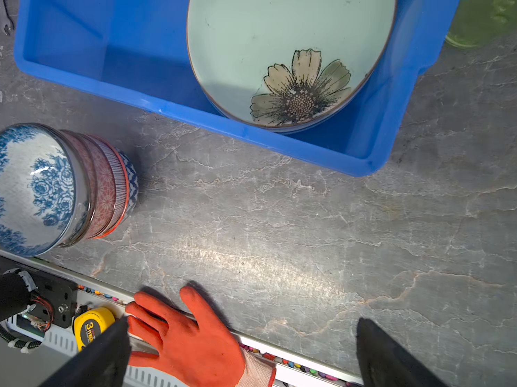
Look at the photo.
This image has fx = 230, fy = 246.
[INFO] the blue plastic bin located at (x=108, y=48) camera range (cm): 31.3
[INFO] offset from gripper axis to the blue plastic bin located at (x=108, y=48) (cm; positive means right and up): (-17.7, 11.7)
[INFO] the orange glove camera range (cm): 31.6
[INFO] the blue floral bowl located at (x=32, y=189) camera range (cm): 25.9
